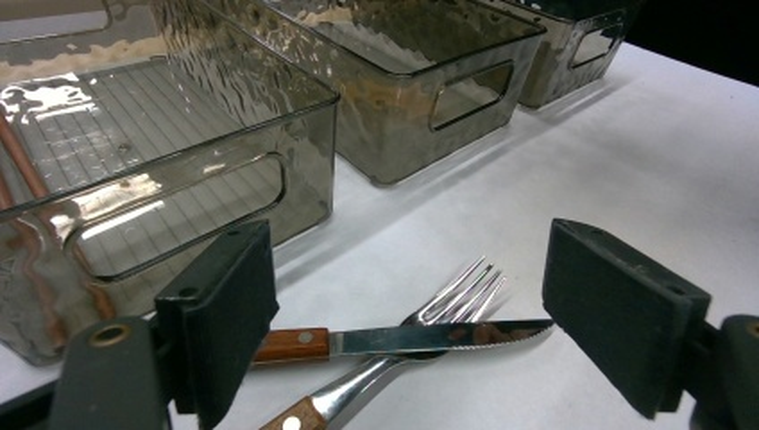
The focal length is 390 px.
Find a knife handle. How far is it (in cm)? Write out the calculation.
Location: (301, 344)
Endpoints: (289, 331), (291, 361)
Size in the image = sqrt((291 - 289)^2 + (361 - 331)^2) = 30 px
Real size ≈ 1.2 cm
Depth = focal length * real size / size in the image = 390 * 1.2 / 30 = 15.6 cm
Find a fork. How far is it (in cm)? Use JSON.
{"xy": [459, 303], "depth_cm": 19.5}
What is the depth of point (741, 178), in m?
0.303
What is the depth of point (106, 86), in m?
0.305
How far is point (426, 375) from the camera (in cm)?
16.7
